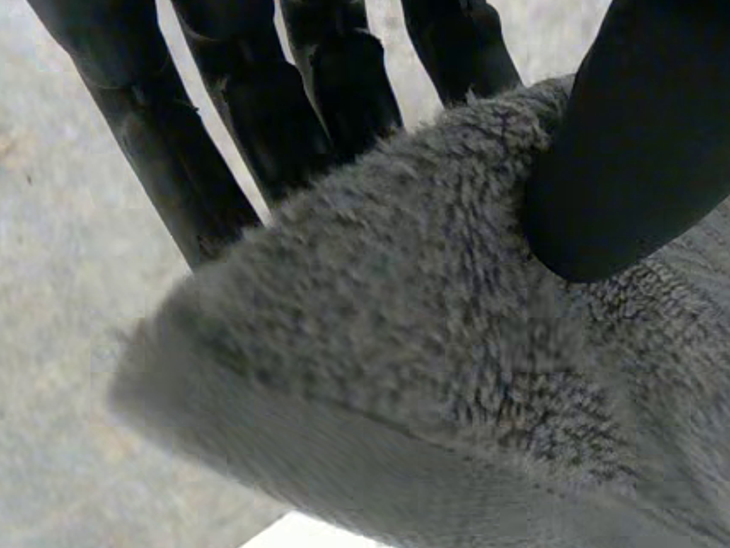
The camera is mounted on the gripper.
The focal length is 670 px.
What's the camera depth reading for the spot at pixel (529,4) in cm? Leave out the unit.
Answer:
69.5
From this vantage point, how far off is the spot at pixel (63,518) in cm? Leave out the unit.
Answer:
59.7
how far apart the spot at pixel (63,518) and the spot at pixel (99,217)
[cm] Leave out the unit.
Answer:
26.4
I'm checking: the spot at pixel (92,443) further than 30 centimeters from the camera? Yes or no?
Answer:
Yes.
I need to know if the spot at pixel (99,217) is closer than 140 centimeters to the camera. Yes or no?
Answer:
Yes.
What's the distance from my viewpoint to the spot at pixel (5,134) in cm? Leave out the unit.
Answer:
57.9
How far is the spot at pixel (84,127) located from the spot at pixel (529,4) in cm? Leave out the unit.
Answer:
45.1
